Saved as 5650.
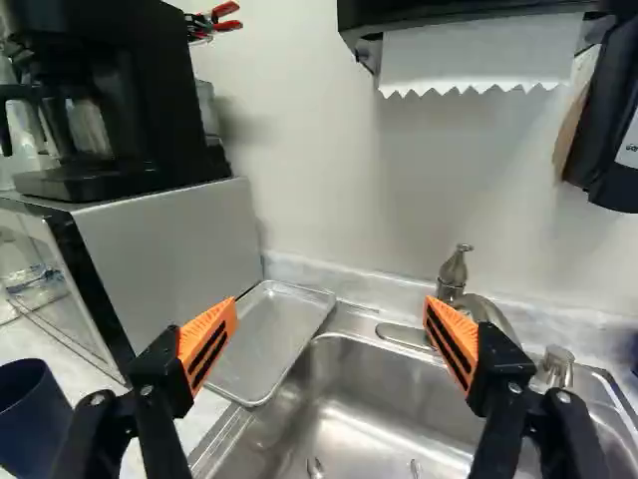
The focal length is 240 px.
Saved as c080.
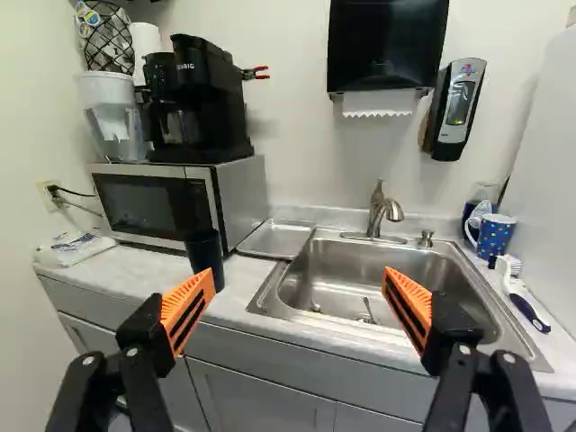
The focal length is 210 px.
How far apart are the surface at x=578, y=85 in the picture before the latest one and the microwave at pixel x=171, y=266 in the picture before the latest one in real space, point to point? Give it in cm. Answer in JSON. {"result_cm": 74.7}
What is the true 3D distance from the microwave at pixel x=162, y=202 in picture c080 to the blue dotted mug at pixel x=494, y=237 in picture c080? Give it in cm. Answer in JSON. {"result_cm": 107.5}
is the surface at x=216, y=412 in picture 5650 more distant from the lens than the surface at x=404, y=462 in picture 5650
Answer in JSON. {"result": false}
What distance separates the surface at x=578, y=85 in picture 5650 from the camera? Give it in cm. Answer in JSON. {"result_cm": 35.8}
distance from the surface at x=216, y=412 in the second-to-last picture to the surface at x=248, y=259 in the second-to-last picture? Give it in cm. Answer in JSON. {"result_cm": 34.7}
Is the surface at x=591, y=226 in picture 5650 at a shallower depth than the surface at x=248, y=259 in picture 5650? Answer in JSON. {"result": true}
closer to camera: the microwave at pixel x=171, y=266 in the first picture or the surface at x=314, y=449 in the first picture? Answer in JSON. {"result": "microwave at pixel x=171, y=266 in the first picture"}
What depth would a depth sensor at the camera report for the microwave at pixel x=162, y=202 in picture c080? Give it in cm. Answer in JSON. {"result_cm": 69.0}
